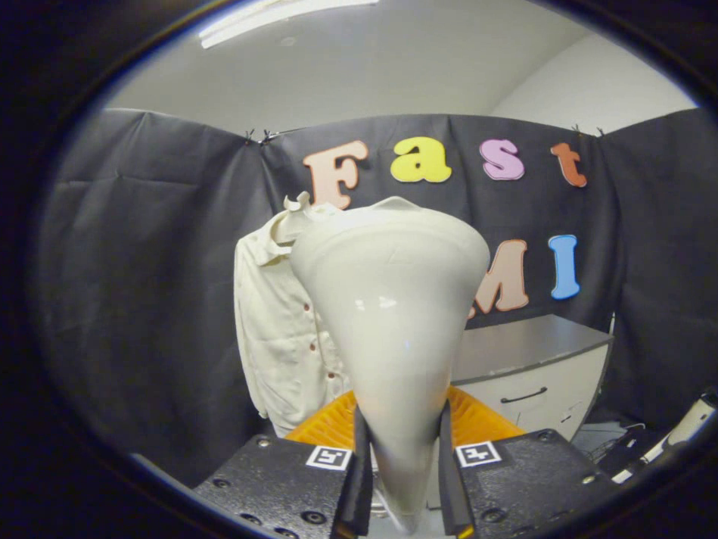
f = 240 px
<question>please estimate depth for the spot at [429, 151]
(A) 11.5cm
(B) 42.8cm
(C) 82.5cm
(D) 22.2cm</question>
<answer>C</answer>
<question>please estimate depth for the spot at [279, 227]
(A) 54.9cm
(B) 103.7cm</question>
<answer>A</answer>
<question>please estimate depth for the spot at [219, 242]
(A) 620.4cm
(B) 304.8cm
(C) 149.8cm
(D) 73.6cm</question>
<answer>D</answer>
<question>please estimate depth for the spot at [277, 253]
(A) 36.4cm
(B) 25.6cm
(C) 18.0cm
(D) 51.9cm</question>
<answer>D</answer>
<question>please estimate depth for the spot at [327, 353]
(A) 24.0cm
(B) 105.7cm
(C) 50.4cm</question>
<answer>C</answer>
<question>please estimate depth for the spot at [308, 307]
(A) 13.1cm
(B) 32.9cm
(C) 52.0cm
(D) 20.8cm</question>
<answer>C</answer>
